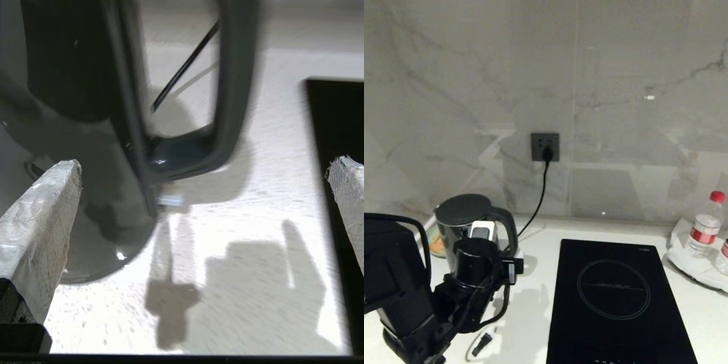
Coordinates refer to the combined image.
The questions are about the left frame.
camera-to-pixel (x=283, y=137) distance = 35 centimetres
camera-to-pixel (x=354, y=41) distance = 41 centimetres
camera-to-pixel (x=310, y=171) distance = 33 centimetres
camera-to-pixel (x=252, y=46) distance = 14 centimetres
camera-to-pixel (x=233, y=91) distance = 16 centimetres
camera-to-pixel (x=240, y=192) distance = 32 centimetres
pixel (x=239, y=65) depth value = 15 centimetres
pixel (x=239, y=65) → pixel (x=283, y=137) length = 22 centimetres
